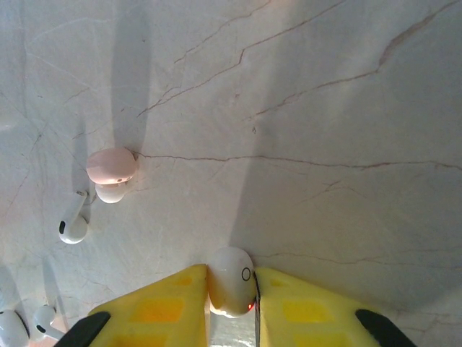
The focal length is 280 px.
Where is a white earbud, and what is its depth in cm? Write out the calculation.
Location: (229, 277)
Opposite edges: (227, 246), (235, 317)
Size in pixels = √((235 - 227)² + (317 - 246)²) = 71 px
True size ≈ 2.2 cm
Depth = focal length · true size / size in pixels = 280 · 2.2 / 71 = 8.7 cm
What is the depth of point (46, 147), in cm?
16.0
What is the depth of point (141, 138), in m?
0.110
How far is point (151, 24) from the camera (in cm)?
9.2
